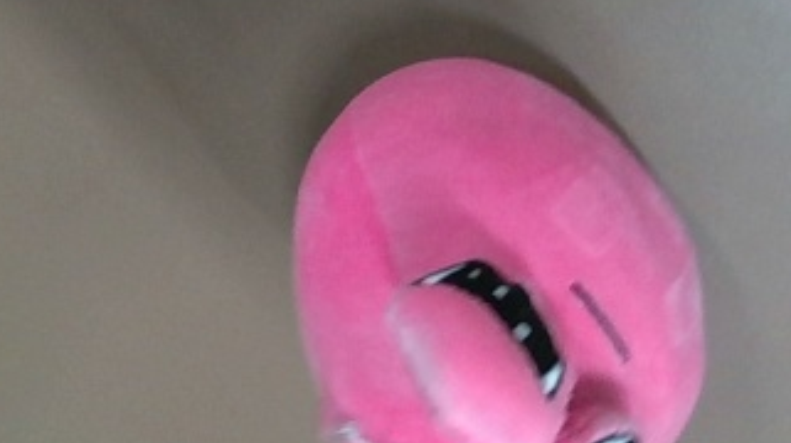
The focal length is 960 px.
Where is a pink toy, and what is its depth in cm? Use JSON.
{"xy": [501, 281], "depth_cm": 27.6}
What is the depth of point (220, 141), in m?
0.46
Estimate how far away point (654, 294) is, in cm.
32.5
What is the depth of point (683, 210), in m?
0.41
